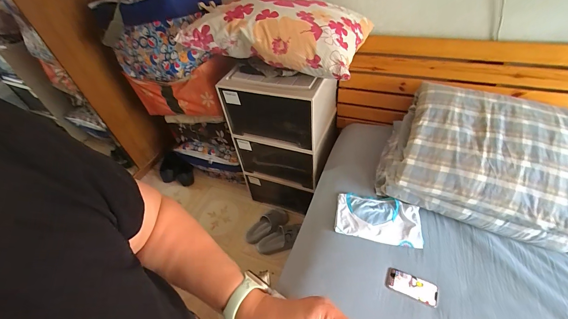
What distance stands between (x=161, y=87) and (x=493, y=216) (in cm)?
149.4

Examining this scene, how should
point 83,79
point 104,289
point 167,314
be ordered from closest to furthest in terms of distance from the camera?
point 104,289 < point 167,314 < point 83,79

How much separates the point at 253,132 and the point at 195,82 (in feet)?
1.170

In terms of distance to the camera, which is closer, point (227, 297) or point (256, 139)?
point (227, 297)

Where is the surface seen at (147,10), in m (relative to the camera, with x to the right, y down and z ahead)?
(-0.574, -0.627, 1.125)

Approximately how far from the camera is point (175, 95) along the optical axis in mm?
1353

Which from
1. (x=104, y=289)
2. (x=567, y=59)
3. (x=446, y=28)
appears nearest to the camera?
(x=104, y=289)

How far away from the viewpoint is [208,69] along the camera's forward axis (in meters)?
1.227

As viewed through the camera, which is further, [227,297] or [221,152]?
[221,152]

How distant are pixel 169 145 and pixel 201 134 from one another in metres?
0.250

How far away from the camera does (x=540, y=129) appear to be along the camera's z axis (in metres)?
0.860

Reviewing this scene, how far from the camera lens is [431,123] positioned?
951 mm

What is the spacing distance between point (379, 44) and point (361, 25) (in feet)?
0.402

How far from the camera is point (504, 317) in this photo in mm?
772

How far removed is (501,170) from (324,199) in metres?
0.601

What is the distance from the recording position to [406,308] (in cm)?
81.0

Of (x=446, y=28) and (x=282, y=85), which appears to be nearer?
(x=282, y=85)

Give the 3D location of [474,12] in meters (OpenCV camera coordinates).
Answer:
(0.807, -0.622, 1.132)

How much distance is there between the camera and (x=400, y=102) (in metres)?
1.257

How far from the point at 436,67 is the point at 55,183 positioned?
4.372ft

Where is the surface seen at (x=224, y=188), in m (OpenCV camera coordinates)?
(-0.376, 0.185, 1.702)

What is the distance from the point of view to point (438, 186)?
87.4 cm

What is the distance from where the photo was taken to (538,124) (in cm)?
87.3
